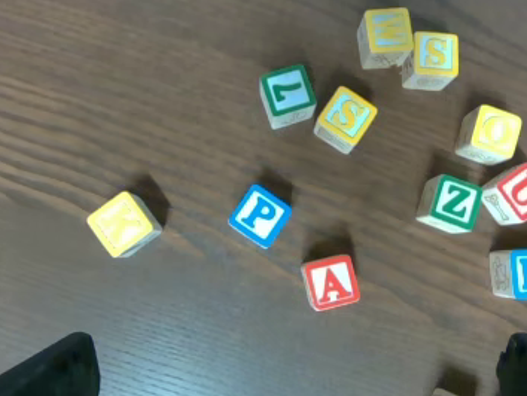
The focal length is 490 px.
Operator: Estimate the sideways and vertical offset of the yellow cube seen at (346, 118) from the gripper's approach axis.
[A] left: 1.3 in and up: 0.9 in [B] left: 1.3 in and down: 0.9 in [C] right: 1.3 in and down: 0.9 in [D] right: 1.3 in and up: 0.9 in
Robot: [C] right: 1.3 in and down: 0.9 in
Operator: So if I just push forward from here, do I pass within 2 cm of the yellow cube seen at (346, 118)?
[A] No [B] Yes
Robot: [A] No
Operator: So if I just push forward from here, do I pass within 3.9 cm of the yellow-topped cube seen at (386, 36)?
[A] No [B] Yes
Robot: [A] No
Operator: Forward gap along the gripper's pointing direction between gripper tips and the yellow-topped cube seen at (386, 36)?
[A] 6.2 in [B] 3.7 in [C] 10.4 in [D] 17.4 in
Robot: [C] 10.4 in
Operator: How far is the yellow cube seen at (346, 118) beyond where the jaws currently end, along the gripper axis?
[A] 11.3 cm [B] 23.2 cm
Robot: [B] 23.2 cm
